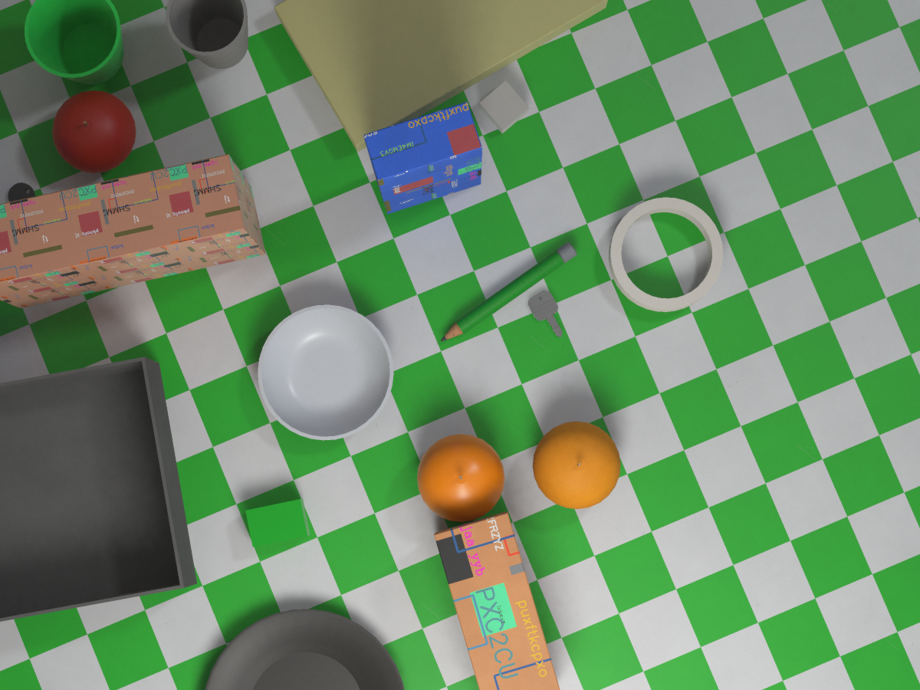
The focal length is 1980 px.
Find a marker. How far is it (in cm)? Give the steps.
Pixel: (511, 290)
Edges: (441, 340), (573, 247)
Size in the image = √((573 - 441)² + (340 - 247)²) = 161 px
Actual size ≈ 13.6 cm
Depth = focal length · actual size / size in the image = 1980 · 13.6 / 161 = 167.3 cm
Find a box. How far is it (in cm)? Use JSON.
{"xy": [126, 231], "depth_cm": 151.7}
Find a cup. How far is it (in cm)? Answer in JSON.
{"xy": [75, 38], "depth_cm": 168.8}
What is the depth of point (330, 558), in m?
1.66
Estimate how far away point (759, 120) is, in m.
1.68
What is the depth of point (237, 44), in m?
1.60
